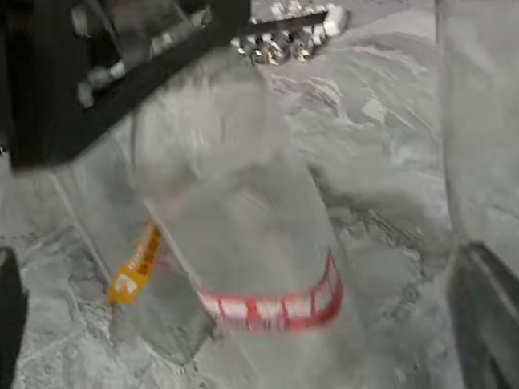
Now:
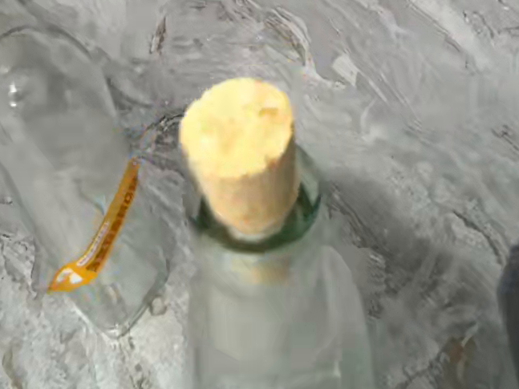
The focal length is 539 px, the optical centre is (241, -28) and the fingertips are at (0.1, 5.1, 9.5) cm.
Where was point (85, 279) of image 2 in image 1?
[139, 285]
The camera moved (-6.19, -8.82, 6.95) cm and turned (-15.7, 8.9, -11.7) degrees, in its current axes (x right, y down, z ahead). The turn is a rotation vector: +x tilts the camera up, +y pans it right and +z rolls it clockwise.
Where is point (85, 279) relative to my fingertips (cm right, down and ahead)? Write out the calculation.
Match in image 1: (139, 285)
Lens distortion: small
With the camera's turn undone = (139, 285) rotated by (15.7, -8.9, 11.7) degrees = (20, 89)
Shift in y = 89 - 279 = -190 px
Pixels from centre = 89 - (-28) = 117 px
Depth = (focal length · move down - pixels from centre · move ahead) / shift = (539 · (-8.82) - 117 · 6.95) / (-190) = (-4753.98 - 813.15) / (-190) = -5567.13 / (-190) = 29.3 cm
Right of the camera ≈ -8.5 cm
Down from the camera ≈ 15.6 cm
From the fingertips = (right, down, depth) - fingertips = (-8.5, 15.6, 29.3) - (0.1, 5.1, 9.5) = (-8.6, 10.5, 19.8) cm
Would the fingertips close on that exact spot? no
